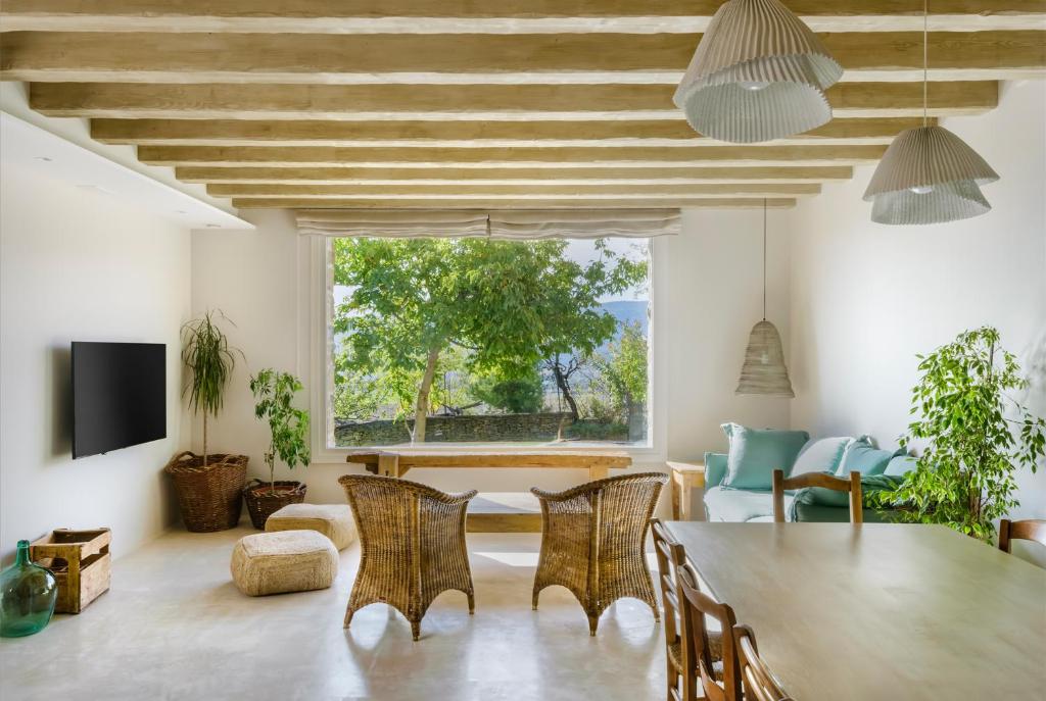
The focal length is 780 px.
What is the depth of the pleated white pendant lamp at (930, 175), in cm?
218.0
